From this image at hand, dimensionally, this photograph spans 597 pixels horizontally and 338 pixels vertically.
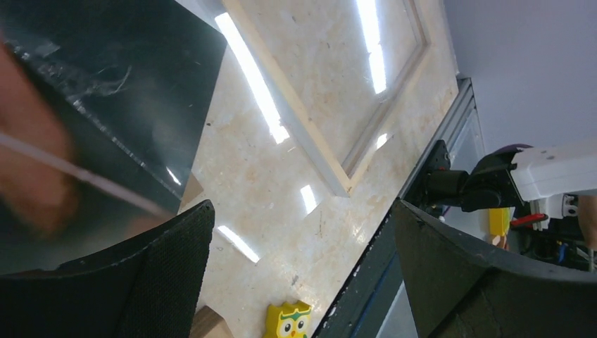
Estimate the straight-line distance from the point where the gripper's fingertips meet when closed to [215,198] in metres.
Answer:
0.14

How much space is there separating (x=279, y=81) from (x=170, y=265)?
0.713ft

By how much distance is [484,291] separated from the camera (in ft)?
0.24

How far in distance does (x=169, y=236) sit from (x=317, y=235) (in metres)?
0.27

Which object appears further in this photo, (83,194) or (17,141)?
(83,194)

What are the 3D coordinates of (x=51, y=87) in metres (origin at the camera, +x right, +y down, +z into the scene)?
(-0.151, -0.049, 0.180)

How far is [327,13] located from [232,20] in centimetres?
14.5

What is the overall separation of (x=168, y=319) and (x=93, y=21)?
0.20 m

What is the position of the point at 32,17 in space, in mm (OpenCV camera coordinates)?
(-156, -87, 173)

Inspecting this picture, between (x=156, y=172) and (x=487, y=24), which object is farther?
(x=487, y=24)

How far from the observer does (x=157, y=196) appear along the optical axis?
226mm

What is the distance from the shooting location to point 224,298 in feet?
0.90

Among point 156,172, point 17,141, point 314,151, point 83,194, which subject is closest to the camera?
point 17,141

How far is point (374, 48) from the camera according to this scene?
423 mm

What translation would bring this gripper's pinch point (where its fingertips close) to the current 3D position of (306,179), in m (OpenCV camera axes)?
(0.003, -0.007, 0.192)

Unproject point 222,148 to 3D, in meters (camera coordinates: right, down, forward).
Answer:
(-0.071, -0.018, 0.267)

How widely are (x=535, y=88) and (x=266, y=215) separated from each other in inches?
25.59

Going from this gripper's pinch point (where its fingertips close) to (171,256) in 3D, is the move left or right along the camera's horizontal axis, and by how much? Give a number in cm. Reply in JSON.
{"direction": "left", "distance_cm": 4.3}

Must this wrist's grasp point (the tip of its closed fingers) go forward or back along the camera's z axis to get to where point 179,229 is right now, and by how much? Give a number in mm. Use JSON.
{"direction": "back", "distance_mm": 44}

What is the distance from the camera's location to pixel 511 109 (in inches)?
26.92

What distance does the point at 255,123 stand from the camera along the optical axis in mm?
289

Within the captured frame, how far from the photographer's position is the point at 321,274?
368 mm

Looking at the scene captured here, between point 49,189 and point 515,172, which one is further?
point 515,172

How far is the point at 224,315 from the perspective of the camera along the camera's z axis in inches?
10.88

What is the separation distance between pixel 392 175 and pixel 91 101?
39.6cm

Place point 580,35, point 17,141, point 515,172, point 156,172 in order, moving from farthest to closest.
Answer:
1. point 580,35
2. point 515,172
3. point 156,172
4. point 17,141

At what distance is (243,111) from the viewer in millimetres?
279
